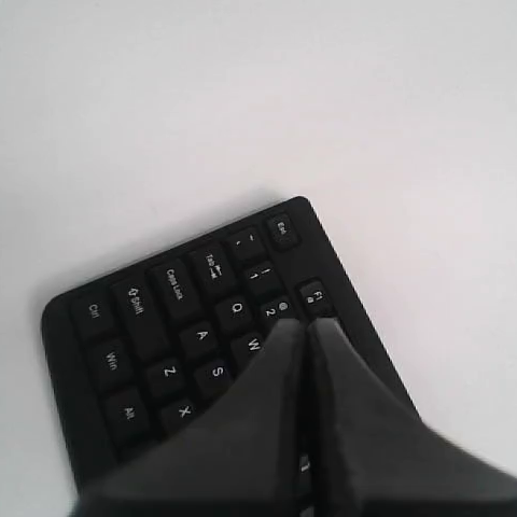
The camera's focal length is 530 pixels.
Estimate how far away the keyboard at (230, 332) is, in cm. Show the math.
True span ~ 14.4 cm
Edge pixels: (51, 378), (359, 300)
Span in pixels = sqrt((359 - 51)**2 + (378 - 300)**2) = 318 px
Depth = focal length * true span / span in pixels = 530 * 14.4 / 318 = 24.0 cm
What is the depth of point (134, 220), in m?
0.28
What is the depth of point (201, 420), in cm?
7.4
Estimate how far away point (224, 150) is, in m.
0.29
